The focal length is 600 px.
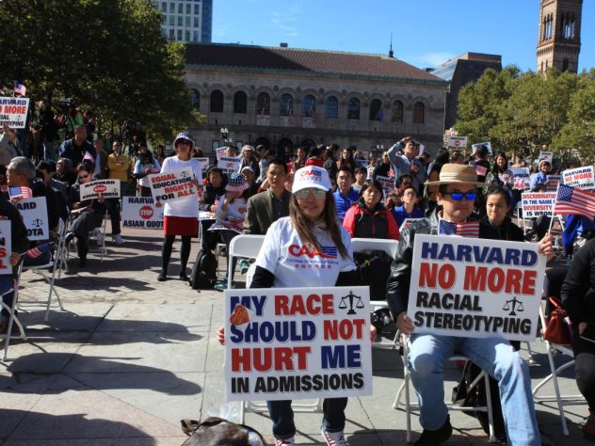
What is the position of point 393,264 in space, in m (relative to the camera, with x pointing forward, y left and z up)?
(3.92, -0.64, -0.28)

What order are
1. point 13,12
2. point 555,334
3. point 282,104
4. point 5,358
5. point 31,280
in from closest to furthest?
point 555,334
point 5,358
point 31,280
point 13,12
point 282,104

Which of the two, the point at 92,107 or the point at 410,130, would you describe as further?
the point at 410,130

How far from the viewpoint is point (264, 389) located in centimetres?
349

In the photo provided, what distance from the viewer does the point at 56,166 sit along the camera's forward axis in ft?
35.2

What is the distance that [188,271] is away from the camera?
9367mm

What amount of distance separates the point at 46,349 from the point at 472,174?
158 inches

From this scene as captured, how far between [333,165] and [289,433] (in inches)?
396

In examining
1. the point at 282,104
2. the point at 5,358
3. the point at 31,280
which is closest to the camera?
the point at 5,358

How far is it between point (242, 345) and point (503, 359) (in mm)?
1517

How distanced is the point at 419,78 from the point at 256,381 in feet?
252

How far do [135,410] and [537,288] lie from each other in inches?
112

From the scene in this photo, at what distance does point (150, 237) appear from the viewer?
13.5 metres

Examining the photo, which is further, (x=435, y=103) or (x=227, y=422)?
(x=435, y=103)

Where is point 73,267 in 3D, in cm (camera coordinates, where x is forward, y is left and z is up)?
(953, 352, -71)

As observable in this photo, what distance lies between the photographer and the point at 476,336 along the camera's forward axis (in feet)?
12.1

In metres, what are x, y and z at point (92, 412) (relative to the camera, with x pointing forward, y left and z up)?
(4.16, 1.41, -1.31)

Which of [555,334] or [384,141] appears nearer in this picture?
[555,334]

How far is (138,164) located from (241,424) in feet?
41.7

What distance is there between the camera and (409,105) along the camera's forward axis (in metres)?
76.8

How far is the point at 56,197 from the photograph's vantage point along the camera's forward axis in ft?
24.2

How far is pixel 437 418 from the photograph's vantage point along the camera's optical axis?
3.52 metres

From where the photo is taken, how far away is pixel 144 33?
105ft
